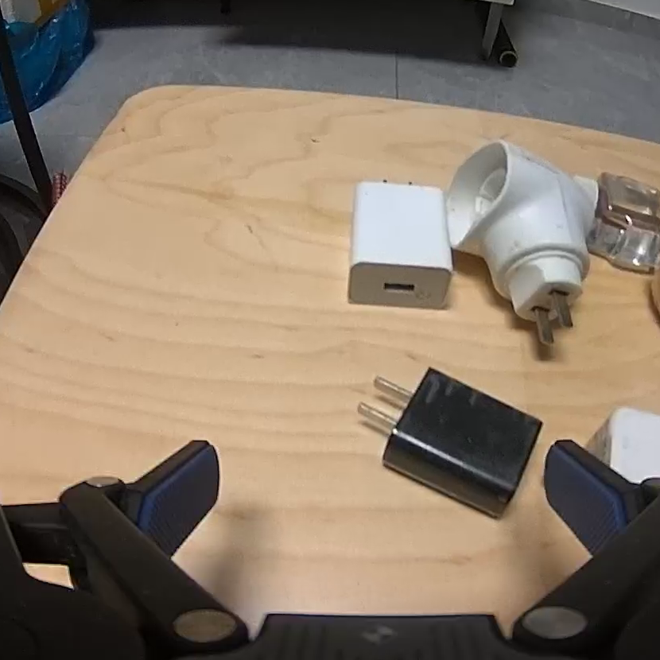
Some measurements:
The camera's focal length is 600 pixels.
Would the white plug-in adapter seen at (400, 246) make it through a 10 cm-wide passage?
yes
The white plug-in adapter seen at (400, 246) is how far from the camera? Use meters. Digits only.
0.238
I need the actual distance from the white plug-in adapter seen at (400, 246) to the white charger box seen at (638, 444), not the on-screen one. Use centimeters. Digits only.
11.9
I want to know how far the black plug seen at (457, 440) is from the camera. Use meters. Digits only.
0.190
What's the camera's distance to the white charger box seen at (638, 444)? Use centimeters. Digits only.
18.7
